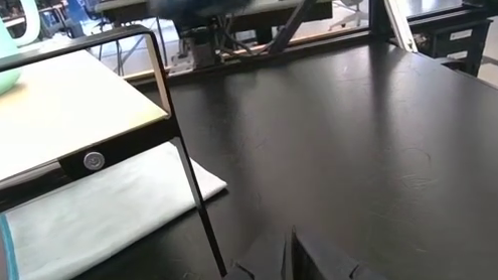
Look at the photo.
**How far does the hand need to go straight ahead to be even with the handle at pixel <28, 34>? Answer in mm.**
Looks like 183 millimeters.

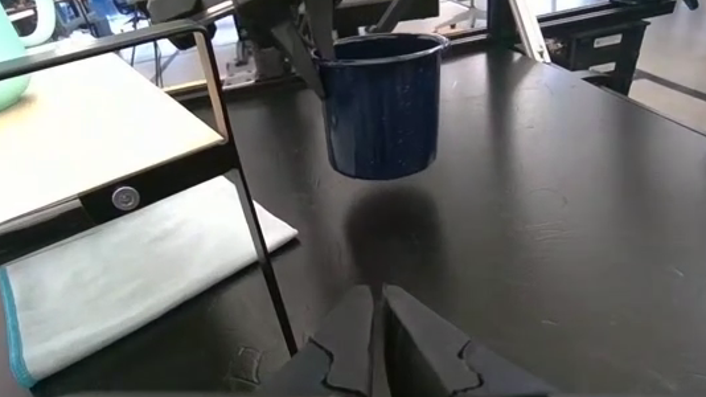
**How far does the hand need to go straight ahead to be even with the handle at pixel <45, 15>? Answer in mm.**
Looks like 189 millimeters.

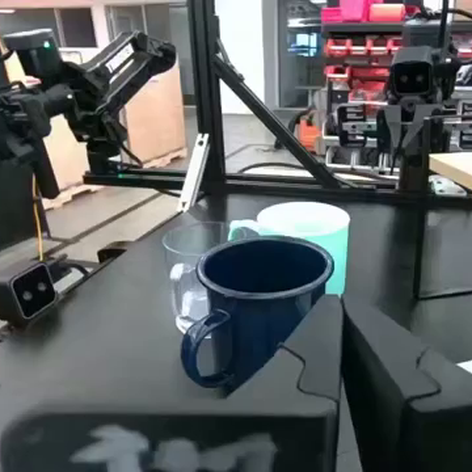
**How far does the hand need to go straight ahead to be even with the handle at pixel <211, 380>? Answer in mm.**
Looks like 141 millimeters.

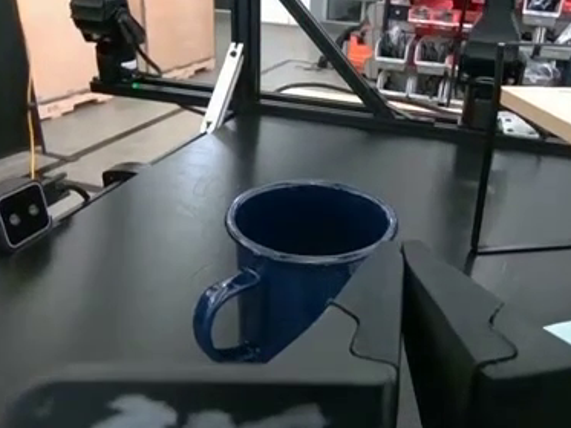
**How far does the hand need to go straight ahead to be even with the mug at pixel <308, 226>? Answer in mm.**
Looks like 222 millimeters.

